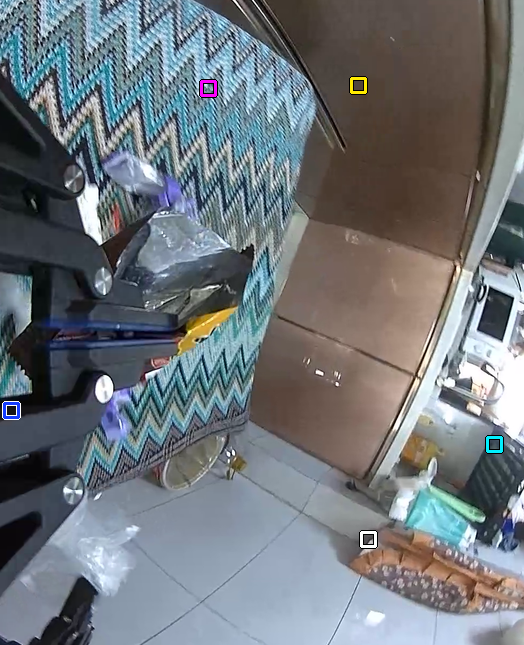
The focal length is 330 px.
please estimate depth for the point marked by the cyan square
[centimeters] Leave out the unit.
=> 126.9
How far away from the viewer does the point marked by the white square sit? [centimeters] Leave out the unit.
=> 90.9
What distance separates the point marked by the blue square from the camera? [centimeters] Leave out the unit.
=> 4.8
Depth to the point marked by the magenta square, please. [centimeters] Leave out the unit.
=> 28.2
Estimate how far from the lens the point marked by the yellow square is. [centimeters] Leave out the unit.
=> 44.3
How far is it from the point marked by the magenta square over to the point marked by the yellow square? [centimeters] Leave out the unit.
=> 32.0
